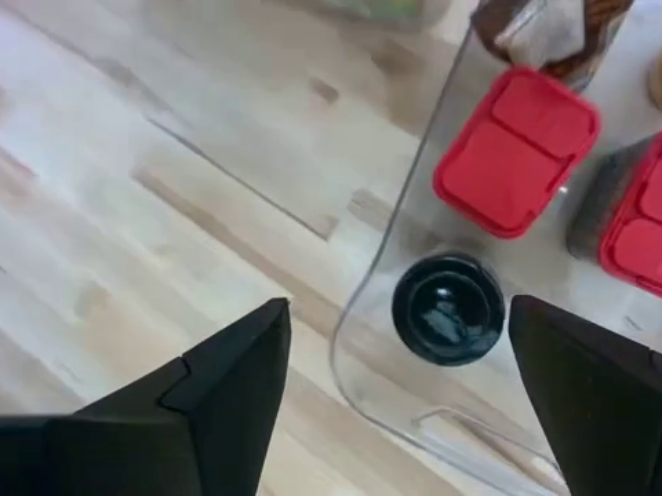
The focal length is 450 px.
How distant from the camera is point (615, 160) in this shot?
0.220m

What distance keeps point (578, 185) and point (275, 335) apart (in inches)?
8.91

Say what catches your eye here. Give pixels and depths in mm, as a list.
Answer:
- seasoning bottle (447, 309): 167 mm

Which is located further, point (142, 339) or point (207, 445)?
point (142, 339)

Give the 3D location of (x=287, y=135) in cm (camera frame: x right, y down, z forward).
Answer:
(-2.8, -7.5, 30.4)

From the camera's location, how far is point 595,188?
236 millimetres

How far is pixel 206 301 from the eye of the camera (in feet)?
1.091

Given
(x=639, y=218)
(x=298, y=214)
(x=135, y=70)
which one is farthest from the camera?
(x=135, y=70)

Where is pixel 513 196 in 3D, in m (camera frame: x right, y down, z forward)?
(0.076, -0.022, 0.181)

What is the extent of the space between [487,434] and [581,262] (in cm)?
12.2

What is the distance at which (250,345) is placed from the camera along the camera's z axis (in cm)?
8.1

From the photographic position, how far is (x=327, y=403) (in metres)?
0.307

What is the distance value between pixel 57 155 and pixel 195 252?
0.143m

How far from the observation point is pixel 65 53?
0.358 metres

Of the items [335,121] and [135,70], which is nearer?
[335,121]

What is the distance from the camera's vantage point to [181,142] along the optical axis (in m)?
0.330

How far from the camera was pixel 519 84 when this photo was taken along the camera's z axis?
0.582 ft

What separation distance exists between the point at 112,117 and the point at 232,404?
0.335 metres
